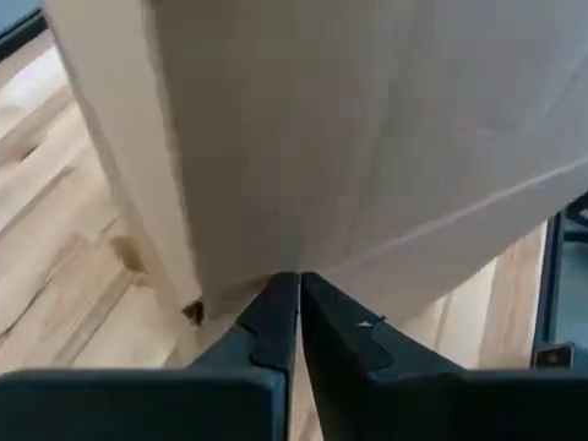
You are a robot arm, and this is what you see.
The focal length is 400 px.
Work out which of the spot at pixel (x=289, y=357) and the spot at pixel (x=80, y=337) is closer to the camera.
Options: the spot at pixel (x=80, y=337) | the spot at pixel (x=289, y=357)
the spot at pixel (x=289, y=357)
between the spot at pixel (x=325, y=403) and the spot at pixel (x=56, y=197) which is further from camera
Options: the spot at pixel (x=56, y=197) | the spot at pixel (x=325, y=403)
the spot at pixel (x=56, y=197)
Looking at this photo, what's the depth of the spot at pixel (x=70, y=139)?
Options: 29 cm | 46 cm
46 cm
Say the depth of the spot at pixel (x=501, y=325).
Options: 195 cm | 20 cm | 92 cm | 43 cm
43 cm
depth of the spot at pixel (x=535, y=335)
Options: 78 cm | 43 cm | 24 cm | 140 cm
43 cm
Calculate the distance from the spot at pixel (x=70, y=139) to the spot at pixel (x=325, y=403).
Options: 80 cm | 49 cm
49 cm
